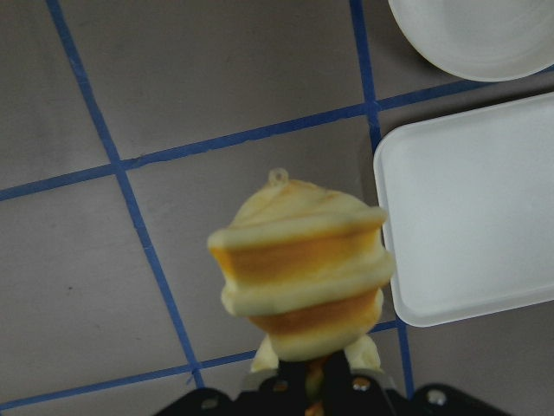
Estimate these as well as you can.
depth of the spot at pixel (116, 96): 13.8 inches.
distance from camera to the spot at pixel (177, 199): 15.2 inches.
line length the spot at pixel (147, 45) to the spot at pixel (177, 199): 5.4 inches.
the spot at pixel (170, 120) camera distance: 14.2 inches.
